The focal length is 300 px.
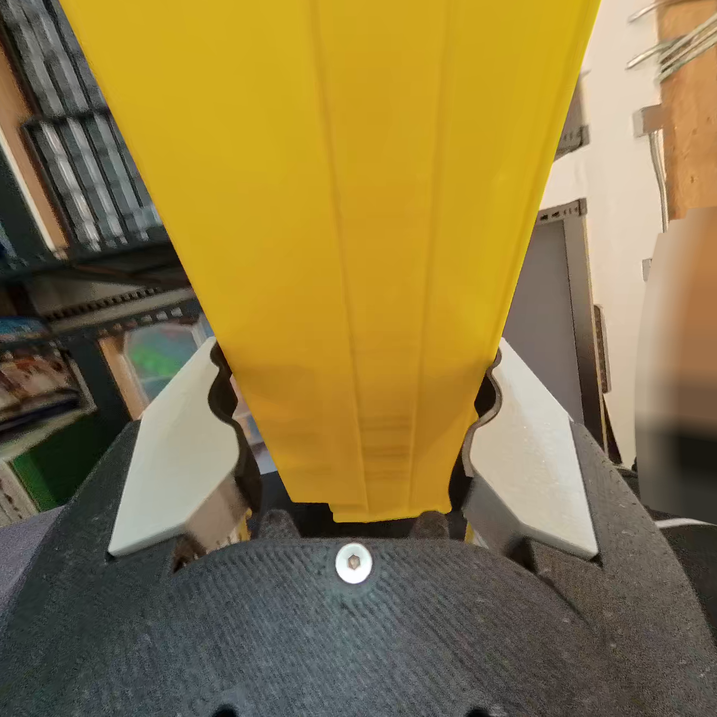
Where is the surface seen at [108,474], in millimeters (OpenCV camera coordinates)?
(-57, 26, 68)

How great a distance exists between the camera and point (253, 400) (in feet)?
0.409

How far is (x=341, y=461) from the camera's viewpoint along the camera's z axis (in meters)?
0.152

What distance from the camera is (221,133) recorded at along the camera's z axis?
68 millimetres

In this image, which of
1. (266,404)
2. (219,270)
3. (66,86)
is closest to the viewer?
(219,270)

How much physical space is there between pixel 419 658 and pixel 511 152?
9.7 centimetres

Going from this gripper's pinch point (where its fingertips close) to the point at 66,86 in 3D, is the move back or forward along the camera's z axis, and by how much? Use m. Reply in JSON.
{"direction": "forward", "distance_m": 0.451}

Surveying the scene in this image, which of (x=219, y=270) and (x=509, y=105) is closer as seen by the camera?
(x=509, y=105)

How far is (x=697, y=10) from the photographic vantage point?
1.247 meters

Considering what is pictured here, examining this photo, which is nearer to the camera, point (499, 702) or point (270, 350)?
point (499, 702)

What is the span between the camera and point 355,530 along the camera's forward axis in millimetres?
203

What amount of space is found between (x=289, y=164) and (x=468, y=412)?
0.109 metres

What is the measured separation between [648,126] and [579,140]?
1198 millimetres

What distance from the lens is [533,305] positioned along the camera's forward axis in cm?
79.9

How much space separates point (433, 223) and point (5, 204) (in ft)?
2.773

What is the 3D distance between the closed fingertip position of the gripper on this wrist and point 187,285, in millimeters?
1210

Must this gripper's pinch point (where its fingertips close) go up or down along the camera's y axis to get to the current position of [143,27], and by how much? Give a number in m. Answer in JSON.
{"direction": "up", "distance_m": 0.048}

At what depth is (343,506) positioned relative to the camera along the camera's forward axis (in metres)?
0.180

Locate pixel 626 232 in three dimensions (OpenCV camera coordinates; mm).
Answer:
(1319, -621, 1483)

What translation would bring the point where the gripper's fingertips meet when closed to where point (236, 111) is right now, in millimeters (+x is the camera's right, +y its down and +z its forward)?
(-27, -39, -87)

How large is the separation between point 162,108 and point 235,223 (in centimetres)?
2.5

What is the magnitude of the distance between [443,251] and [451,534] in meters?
0.186

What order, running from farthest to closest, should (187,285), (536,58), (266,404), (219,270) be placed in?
(187,285) → (266,404) → (219,270) → (536,58)

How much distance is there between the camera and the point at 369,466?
154 millimetres

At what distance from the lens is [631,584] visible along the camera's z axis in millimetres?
51

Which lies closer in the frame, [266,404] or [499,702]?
[499,702]

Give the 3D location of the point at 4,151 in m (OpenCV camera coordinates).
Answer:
(-0.626, -0.367, 0.533)
